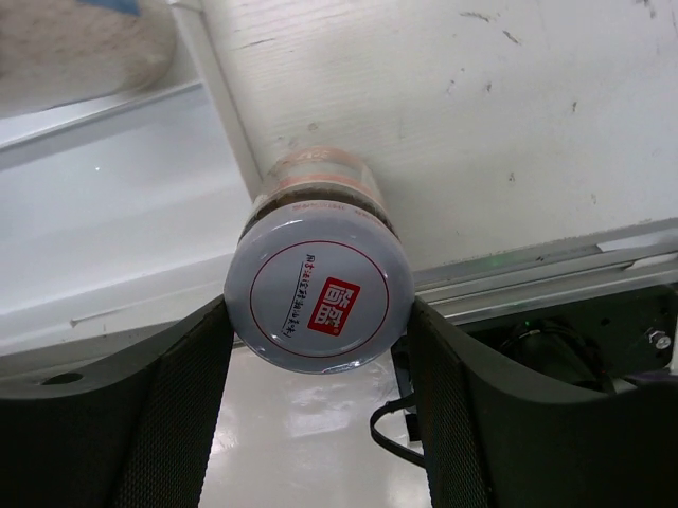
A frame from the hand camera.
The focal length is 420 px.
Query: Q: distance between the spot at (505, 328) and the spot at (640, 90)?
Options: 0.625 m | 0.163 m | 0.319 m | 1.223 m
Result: 0.163 m
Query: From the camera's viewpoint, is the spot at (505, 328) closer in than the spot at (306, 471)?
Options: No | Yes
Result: Yes
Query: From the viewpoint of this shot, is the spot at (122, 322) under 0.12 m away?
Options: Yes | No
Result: No
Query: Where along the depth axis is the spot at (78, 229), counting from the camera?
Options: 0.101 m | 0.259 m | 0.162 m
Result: 0.259 m
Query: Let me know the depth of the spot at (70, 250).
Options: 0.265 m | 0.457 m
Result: 0.265 m
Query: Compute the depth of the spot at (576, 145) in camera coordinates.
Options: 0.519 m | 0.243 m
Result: 0.243 m
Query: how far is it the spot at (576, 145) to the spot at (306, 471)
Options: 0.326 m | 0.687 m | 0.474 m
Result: 0.326 m
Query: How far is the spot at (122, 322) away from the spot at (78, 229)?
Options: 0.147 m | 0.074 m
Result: 0.074 m
